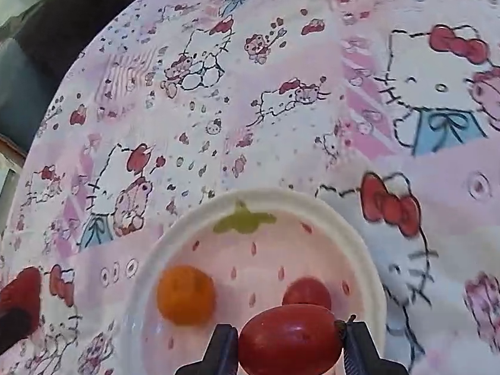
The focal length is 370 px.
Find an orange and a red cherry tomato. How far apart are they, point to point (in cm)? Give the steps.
Orange: at (185, 289), depth: about 24.2 cm
Red cherry tomato: at (307, 289), depth: about 21.5 cm
Gap in the image plane: about 8.2 cm
Depth gap = 24.2 - 21.5 = 2.7 cm
Straight-line distance = sqrt(gap in the image plane^2 + depth gap^2) = sqrt(8.2^2 + 2.7^2) = 8.6 cm
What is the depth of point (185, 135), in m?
0.340
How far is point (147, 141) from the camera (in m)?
0.365
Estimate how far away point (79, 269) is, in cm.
32.4
